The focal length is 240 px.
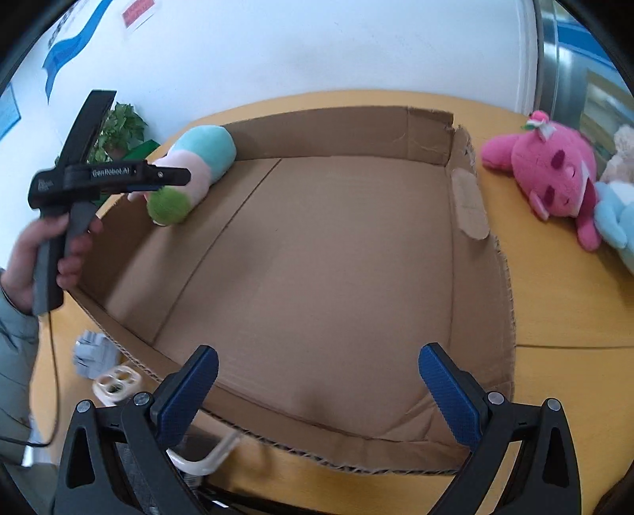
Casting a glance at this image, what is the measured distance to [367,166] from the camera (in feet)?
1.062

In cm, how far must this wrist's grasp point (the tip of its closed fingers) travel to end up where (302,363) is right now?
7.1

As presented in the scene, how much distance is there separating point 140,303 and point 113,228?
13.0 cm

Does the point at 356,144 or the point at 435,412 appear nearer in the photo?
the point at 435,412

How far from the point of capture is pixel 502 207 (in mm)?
251

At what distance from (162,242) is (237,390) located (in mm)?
262

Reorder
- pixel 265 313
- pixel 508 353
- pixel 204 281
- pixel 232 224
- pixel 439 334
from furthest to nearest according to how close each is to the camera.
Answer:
1. pixel 232 224
2. pixel 204 281
3. pixel 265 313
4. pixel 439 334
5. pixel 508 353

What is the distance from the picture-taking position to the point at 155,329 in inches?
9.09

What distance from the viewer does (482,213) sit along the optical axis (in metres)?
0.157

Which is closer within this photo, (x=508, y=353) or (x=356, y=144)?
(x=508, y=353)

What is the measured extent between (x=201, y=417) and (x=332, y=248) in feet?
0.694

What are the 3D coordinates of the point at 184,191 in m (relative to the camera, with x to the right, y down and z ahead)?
(-0.177, -0.112, 0.276)

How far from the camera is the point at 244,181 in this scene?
0.360 m

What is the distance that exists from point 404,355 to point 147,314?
287 millimetres

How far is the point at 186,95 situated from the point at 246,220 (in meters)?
0.993

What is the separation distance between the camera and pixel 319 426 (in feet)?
0.519

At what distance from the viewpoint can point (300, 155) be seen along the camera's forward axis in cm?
36.3

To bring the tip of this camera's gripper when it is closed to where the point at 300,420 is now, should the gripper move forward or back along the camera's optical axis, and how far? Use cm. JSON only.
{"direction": "forward", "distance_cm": 3.3}

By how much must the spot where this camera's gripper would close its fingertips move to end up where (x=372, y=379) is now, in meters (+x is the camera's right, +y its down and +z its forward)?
(0.041, 0.043, 0.043)

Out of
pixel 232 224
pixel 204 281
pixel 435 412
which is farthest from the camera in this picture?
pixel 232 224

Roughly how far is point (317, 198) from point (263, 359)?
20.5cm

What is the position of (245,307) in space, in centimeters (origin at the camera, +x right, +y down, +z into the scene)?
(-7.0, 3.1, 23.0)

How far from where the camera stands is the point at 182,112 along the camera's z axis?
832mm

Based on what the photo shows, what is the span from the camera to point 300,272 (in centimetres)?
24.1

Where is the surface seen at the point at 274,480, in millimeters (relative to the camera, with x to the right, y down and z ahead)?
(-34, 163, 141)

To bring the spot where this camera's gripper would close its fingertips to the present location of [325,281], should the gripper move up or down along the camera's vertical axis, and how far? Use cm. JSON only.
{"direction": "up", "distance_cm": 3.1}

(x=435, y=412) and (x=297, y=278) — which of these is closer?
(x=435, y=412)
